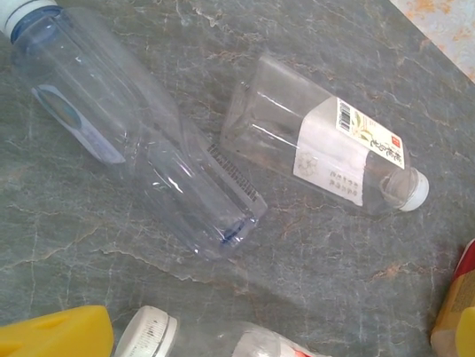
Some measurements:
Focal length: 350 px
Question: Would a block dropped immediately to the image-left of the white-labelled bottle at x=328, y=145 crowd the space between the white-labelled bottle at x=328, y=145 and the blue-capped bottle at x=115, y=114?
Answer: yes

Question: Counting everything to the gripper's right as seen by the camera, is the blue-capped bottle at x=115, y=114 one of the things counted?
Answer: no

